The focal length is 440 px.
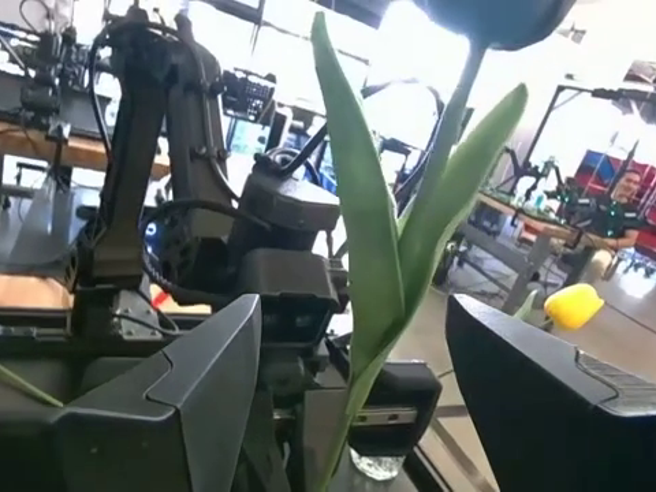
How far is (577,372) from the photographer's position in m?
0.068

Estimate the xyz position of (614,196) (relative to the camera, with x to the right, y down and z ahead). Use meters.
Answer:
(2.120, -0.369, 3.292)

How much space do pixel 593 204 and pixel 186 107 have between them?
3.475 metres

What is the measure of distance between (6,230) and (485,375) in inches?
103.43

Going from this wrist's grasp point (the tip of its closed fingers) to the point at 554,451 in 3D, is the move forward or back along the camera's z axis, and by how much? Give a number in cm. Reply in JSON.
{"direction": "back", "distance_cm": 4.2}

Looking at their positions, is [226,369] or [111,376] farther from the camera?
[111,376]

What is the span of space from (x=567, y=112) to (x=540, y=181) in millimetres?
752

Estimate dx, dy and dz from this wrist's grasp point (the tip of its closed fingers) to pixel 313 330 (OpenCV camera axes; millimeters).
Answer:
(-17, 29, 136)

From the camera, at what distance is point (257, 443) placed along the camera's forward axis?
8.44 inches

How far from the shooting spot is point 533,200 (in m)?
3.580

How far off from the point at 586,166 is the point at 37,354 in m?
4.411

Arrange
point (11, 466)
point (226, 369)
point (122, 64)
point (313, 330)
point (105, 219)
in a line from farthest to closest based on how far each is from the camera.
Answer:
point (105, 219) → point (122, 64) → point (313, 330) → point (226, 369) → point (11, 466)

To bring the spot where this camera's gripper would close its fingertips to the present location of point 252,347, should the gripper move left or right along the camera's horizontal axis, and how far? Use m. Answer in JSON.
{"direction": "left", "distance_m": 0.025}

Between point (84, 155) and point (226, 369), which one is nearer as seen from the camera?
point (226, 369)

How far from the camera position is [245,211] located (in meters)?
0.290

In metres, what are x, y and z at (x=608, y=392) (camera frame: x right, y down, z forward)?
(0.039, 0.020, 0.062)

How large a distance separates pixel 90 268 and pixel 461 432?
1902 millimetres

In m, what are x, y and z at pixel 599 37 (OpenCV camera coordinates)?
(2.849, -2.188, 4.639)

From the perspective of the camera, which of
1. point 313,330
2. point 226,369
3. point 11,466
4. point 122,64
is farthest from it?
point 122,64

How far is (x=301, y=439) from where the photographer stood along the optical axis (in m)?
0.222

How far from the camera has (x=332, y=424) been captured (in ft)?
0.730

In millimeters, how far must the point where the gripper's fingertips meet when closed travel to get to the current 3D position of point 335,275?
146

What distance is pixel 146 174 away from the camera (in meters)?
0.489

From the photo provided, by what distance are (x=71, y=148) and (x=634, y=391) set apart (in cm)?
152.3

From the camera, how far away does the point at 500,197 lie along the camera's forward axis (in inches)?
138.09

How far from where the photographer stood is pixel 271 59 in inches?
165.18

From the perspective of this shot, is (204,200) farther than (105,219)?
No
